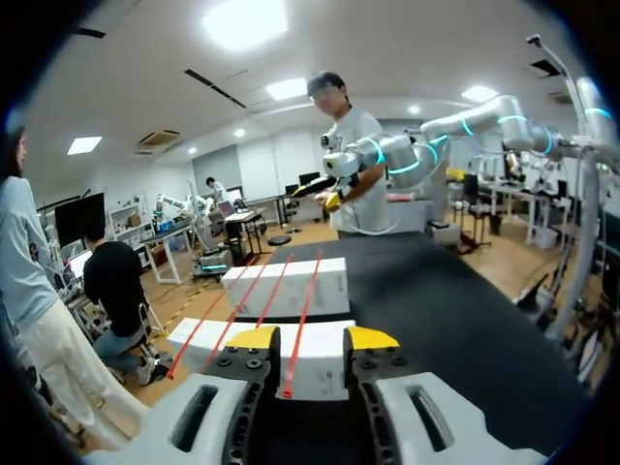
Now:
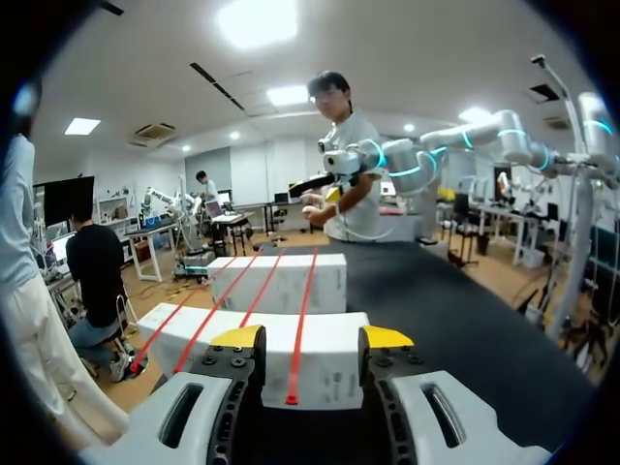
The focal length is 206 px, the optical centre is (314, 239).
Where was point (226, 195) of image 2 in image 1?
[237, 191]
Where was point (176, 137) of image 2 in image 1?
[181, 141]
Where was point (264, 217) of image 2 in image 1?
[277, 210]
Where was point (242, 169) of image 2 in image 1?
[251, 164]
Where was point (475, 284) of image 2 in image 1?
[477, 275]
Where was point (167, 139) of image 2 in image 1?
[171, 144]
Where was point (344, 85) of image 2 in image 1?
[339, 82]
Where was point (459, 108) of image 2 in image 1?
[461, 87]
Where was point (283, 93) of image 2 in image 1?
[282, 87]
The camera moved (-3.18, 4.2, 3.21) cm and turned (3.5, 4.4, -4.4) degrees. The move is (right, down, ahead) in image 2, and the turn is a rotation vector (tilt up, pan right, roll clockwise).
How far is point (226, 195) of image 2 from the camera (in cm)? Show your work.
Match in image 1: (237, 191)
Lens distortion: too large to triangulate
Estimated depth ~ 480.7 cm
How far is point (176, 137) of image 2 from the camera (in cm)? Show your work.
Match in image 1: (181, 141)
Lens distortion: too large to triangulate
Estimated depth ~ 338.0 cm
